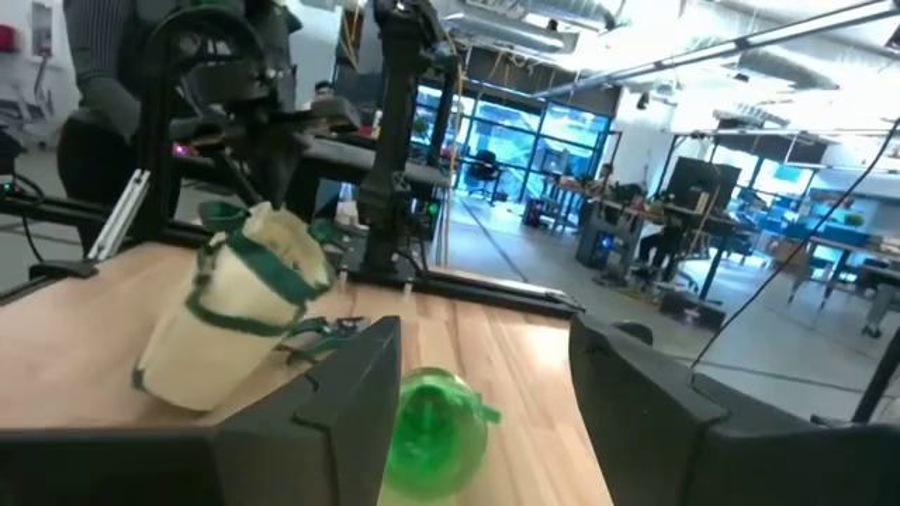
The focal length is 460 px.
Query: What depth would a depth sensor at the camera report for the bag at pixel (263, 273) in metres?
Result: 0.320 m.
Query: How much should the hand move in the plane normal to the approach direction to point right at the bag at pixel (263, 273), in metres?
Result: Left: 0.139 m, down: 0.069 m.
